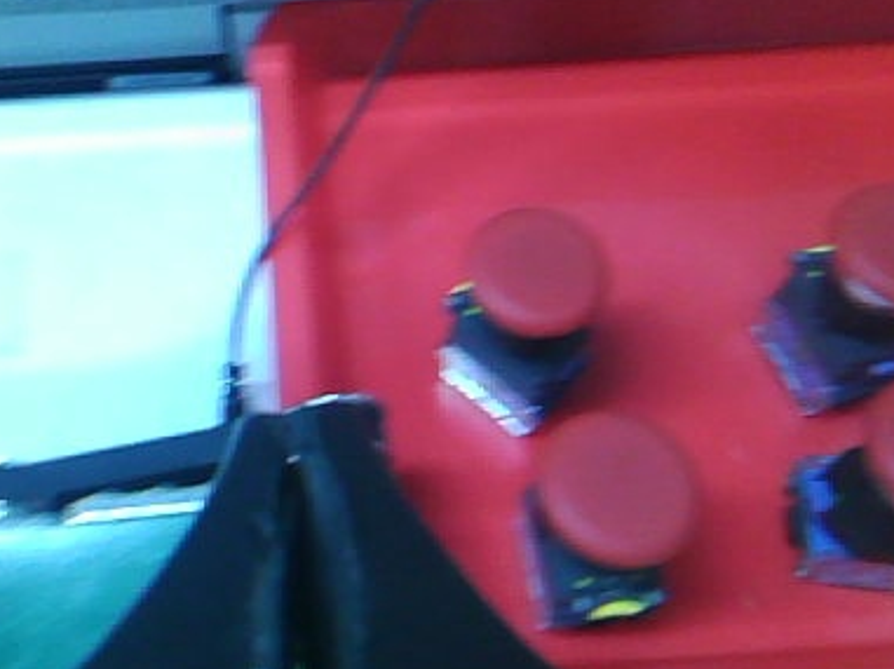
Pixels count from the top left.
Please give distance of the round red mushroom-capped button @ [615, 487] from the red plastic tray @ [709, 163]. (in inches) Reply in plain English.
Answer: Roughly 7 inches in a straight line.
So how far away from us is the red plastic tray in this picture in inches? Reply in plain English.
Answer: 16 inches, roughly.
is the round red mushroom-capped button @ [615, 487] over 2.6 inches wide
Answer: no
